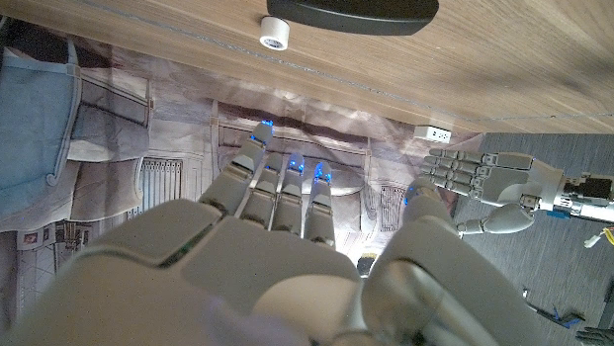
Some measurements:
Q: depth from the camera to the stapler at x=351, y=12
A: It's roughly 18.7cm from the lens.
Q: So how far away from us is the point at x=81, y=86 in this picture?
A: 58.3cm or so.
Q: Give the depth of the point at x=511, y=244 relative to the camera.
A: Looks like 152.9cm.
